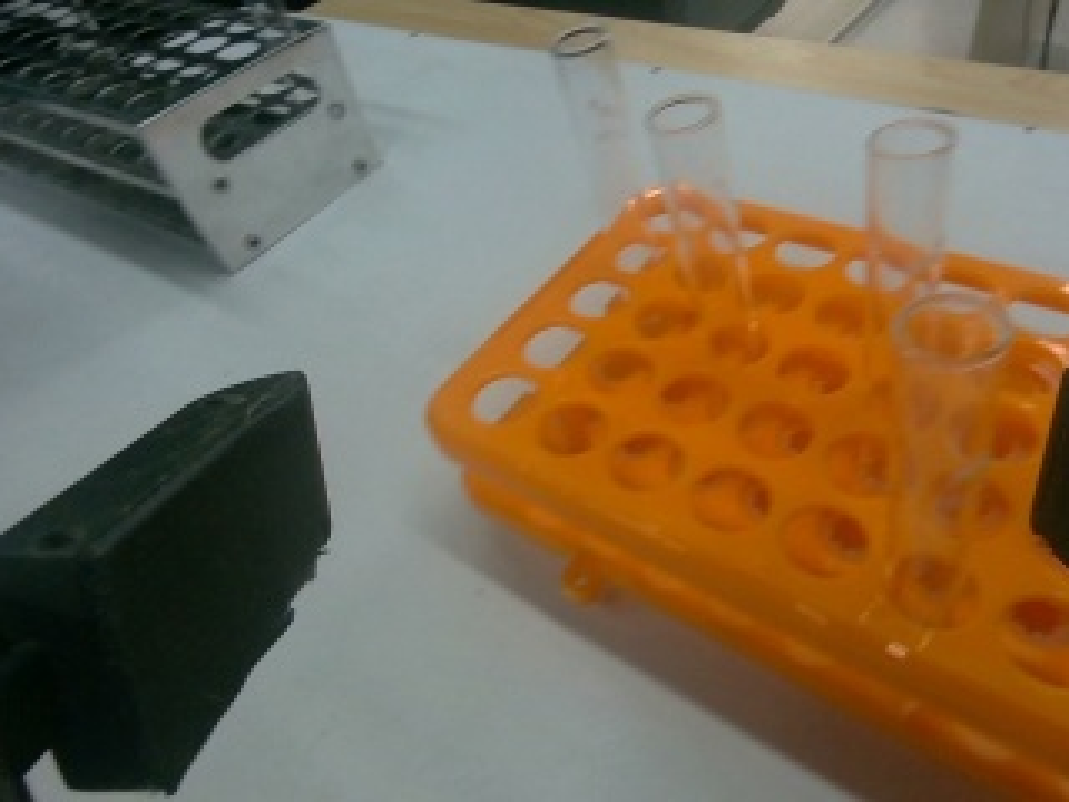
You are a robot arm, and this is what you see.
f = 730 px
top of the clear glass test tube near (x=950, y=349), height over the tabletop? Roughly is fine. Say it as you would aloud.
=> Twelve centimetres
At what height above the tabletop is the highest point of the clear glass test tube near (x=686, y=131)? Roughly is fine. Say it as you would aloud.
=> Twelve centimetres
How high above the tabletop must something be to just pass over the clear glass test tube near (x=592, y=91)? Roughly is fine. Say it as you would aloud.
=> Twelve centimetres
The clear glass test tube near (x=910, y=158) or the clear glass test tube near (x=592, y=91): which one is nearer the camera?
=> The clear glass test tube near (x=910, y=158)
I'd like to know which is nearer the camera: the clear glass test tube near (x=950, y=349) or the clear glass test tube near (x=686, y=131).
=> The clear glass test tube near (x=950, y=349)
